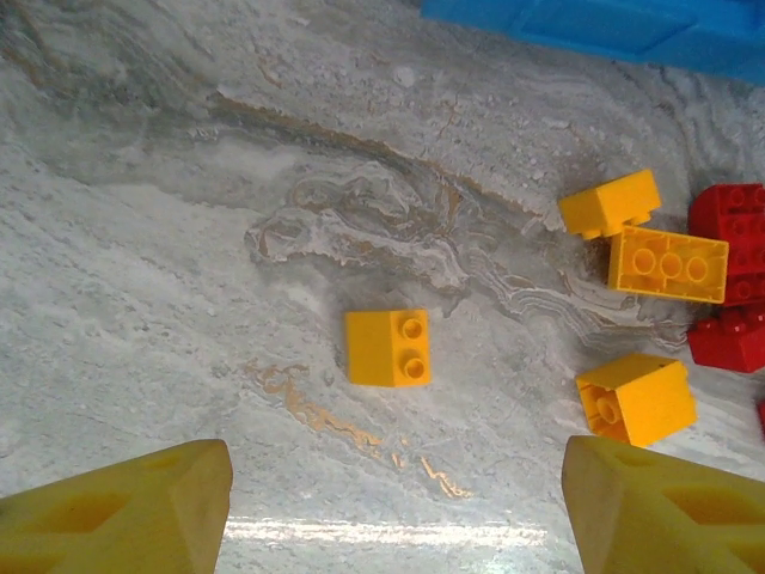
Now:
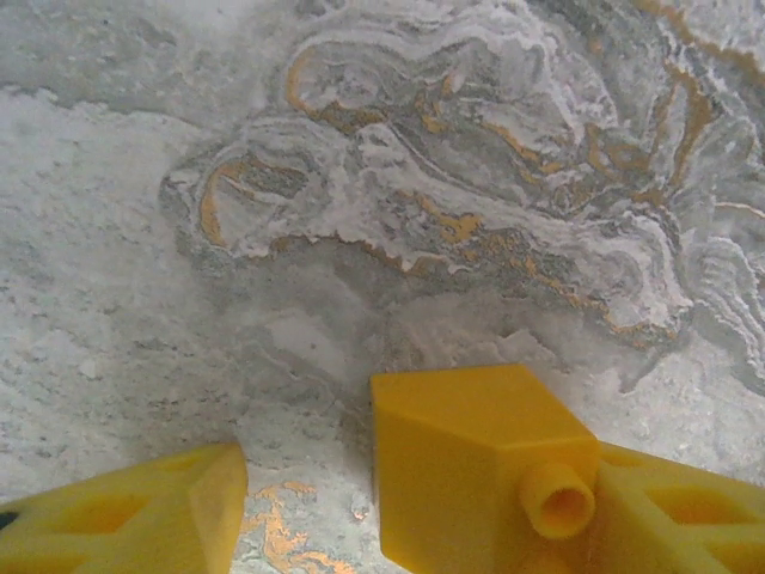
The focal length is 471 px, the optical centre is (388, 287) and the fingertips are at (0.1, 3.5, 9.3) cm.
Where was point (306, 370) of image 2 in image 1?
[303, 310]
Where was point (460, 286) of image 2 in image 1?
[366, 271]
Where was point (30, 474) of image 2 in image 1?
[182, 362]
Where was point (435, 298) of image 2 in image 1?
[356, 276]
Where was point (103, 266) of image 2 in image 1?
[221, 267]
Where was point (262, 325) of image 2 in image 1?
[284, 290]
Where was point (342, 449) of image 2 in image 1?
[320, 348]
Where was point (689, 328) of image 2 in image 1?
[469, 287]
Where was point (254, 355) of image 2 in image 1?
[280, 304]
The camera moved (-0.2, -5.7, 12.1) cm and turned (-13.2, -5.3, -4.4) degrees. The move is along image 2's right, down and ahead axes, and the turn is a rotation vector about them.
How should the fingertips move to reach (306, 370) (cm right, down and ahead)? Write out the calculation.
Match in image 1: (303, 310)
Lens distortion: small
Corrected for the turn = (303, 310) rotated by (13.2, 5.3, 4.4) degrees = (349, 196)
Parallax in y = 196 - 370 = -174 px
Pixels from centre = 196 - 287 = -91 px
Depth = (focal length * move down - pixels from centre * move ahead) / parallax = (471 * (-5.7) - (-91) * 12.1) / (-174) = (-2684.7 - (-1101.1)) / (-174) = -1583.6 / (-174) = 9.1 cm
Right of the camera = (x - centre x) * depth / focal length = (306 - 388) * 9.1 / 471 = -1.6 cm
Down from the camera = (y - centre y) * depth / focal length = (370 - 287) * 9.1 / 471 = 1.6 cm
Offset = (right, down, depth) - fingertips = (-1.6, 1.6, 9.1) - (0.1, 3.5, 9.3) = (-1.7, -1.9, -0.2) cm
If I closed now, would that point be between the fingertips? no
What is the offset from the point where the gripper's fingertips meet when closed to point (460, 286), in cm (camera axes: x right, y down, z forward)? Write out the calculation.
Match in image 1: (366, 271)
Lens distortion: small
Corrected for the turn = (366, 271) rotated by (13.2, 5.3, 4.4) degrees = (415, 160)
Parallax in y = 160 - 286 = -126 px
Pixels from centre = 160 - 287 = -127 px
Depth = (focal length * move down - pixels from centre * move ahead) / parallax = (471 * (-5.7) - (-127) * 12.1) / (-126) = (-2684.7 - (-1536.7)) / (-126) = -1148 / (-126) = 9.1 cm
Right of the camera = (x - centre x) * depth / focal length = (460 - 388) * 9.1 / 471 = 1.4 cm
Down from the camera = (y - centre y) * depth / focal length = (286 - 287) * 9.1 / 471 = 0.0 cm
Offset = (right, down, depth) - fingertips = (1.4, 0.0, 9.1) - (0.1, 3.5, 9.3) = (1.3, -3.5, -0.2) cm
If I closed now, would that point be between the fingertips? no
